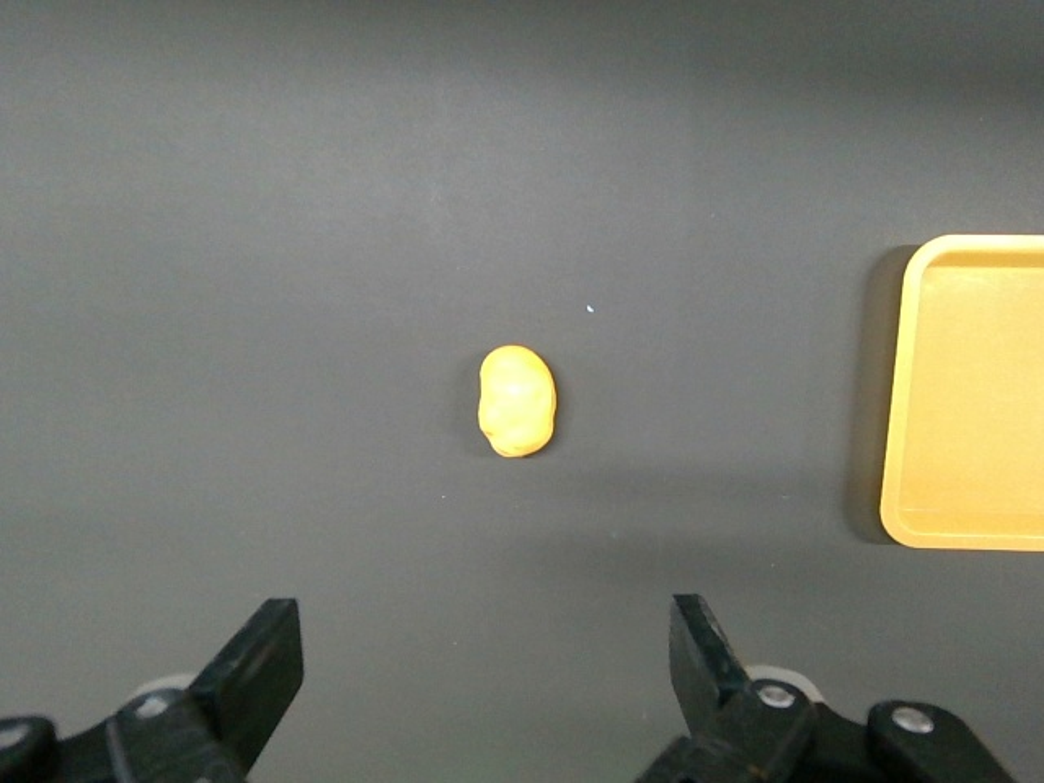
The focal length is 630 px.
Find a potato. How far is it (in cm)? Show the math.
Location: (517, 402)
Edge pixels: (517, 345), (517, 457)
Span in pixels = 457 - 345 = 112 px
Real span: about 9.3 cm
Distance = focal length * real span / span in pixels = 630 * 9.3 / 112 = 52.3 cm
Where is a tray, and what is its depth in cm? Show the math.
Location: (961, 410)
Edge pixels: (961, 237), (961, 548)
Span in pixels = 548 - 237 = 311 px
Real span: about 26.3 cm
Distance = focal length * real span / span in pixels = 630 * 26.3 / 311 = 53.3 cm
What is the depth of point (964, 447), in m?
0.550
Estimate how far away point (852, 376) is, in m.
0.548
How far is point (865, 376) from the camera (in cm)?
54.8
